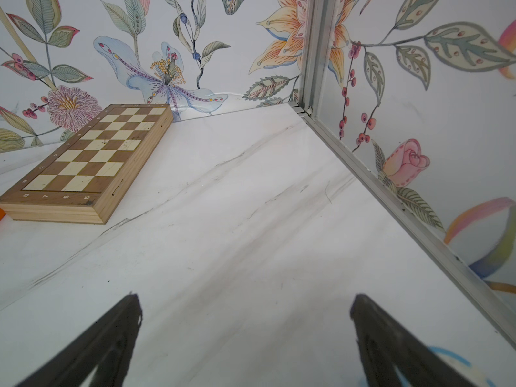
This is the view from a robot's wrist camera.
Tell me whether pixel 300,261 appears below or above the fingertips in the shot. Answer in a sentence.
In the shot, pixel 300,261 is above the fingertips.
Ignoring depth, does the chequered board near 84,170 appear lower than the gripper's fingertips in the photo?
No.
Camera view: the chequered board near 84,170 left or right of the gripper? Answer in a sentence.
The lateral correction needed for the chequered board near 84,170 is to the left.
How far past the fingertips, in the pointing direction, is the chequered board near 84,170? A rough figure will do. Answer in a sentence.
The fingertips would draw level with the chequered board near 84,170 after a forward move of 19 centimetres.
